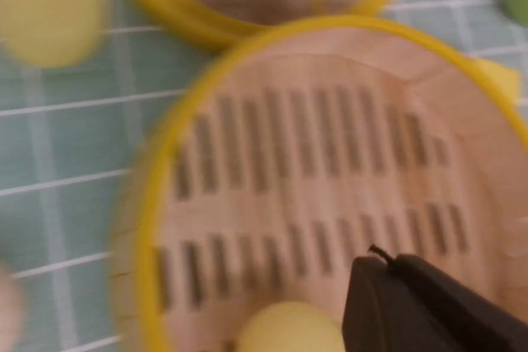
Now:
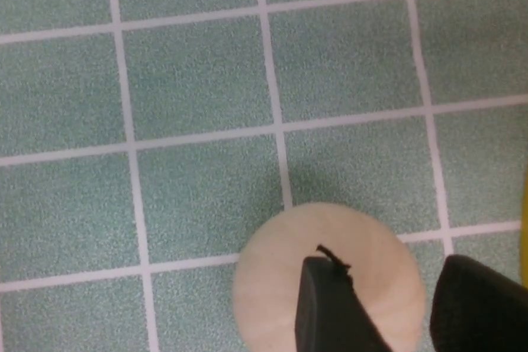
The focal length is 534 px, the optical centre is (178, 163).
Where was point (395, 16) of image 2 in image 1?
[18, 126]
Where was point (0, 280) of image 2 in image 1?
out of view
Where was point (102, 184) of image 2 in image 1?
out of view
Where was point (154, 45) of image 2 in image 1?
out of view
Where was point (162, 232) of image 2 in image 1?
out of view
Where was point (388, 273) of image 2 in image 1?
out of view
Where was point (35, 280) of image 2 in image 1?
out of view
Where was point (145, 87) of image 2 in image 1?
out of view
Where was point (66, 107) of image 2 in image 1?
out of view
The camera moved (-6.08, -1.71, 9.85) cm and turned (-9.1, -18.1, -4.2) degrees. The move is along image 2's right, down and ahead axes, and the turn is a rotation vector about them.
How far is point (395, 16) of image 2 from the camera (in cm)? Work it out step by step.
In image 1: (18, 126)
Lens distortion: small
With the camera's turn undone = (18, 126) rotated by (9.1, 18.1, 4.2) degrees = (196, 36)
Shift in x = 196 - 395 = -199 px
Pixels from centre = 196 - 178 = 18 px
Depth = (focal length * move right - pixels from centre * move ahead) / shift = (534 * (-6.08) - 18 * 9.85) / (-199) = (-3246.72 - 177.3) / (-199) = -3424.02 / (-199) = 17.2 cm
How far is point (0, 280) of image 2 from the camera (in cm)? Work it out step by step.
In image 1: out of view, so can't triangulate
Depth ~ 16.7 cm
